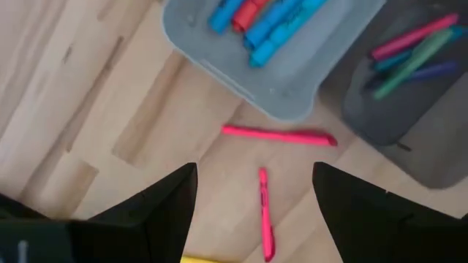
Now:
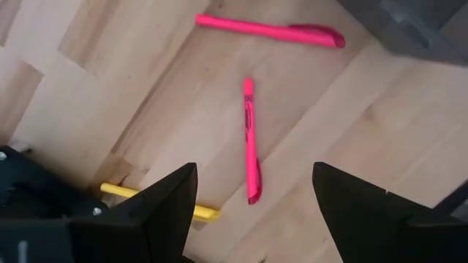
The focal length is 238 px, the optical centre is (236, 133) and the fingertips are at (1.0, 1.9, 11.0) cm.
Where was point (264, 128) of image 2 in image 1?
[275, 204]
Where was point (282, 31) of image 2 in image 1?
[288, 136]
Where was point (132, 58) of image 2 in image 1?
[170, 156]
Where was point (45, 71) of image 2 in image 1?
[100, 168]
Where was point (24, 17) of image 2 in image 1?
[86, 132]
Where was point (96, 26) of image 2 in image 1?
[142, 135]
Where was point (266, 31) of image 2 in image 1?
[276, 136]
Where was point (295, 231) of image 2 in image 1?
out of view
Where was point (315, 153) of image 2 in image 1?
[316, 222]
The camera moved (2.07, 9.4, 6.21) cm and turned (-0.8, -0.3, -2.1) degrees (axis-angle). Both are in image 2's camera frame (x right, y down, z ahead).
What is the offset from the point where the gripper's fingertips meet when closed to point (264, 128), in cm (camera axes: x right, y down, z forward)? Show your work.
In image 1: (275, 204)
Lens distortion: small
Without the rotation = (275, 204) rotated by (0.8, 0.3, 2.1) degrees = (274, 202)
Disparity in y = 202 − 128 = 74 px
Pixels from centre = 202 − 133 = 69 px
Depth = (focal length × move down − pixels from centre × move ahead) ÷ disparity = (238 × 9.4 − 69 × 6.21) ÷ 74 = (2237.2 − 428.49) ÷ 74 = 1808.71 ÷ 74 = 24.4 cm
Right of the camera = (x − centre x) × depth ÷ focal length = (264 − 236) × 24.4 ÷ 238 = 2.9 cm
Down from the camera = (y − centre y) × depth ÷ focal length = (128 − 133) × 24.4 ÷ 238 = -0.5 cm
Offset = (right, down, depth) − fingertips = (2.9, -0.5, 24.4) − (1.0, 1.9, 11.0) = (1.9, -2.4, 13.4) cm
Is that point where the fingertips would close? no
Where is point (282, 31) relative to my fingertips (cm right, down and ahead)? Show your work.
In image 1: (288, 136)
Lens distortion: small
Without the rotation = (288, 136) rotated by (0.8, 0.3, 2.1) degrees = (289, 135)
Disparity in y = 135 − 31 = 104 px
Pixels from centre = 135 − 133 = 2 px
Depth = (focal length × move down − pixels from centre × move ahead) ÷ disparity = (238 × 9.4 − 2 × 6.21) ÷ 104 = (2237.2 − 12.42) ÷ 104 = 2224.78 ÷ 104 = 21.4 cm
Right of the camera = (x − centre x) × depth ÷ focal length = (282 − 236) × 21.4 ÷ 238 = 4.1 cm
Down from the camera = (y − centre y) × depth ÷ focal length = (31 − 133) × 21.4 ÷ 238 = -9.2 cm
Offset = (right, down, depth) − fingertips = (4.1, -9.2, 21.4) − (1.0, 1.9, 11.0) = (3.1, -11.1, 10.4) cm
Is that point where the fingertips would close? no
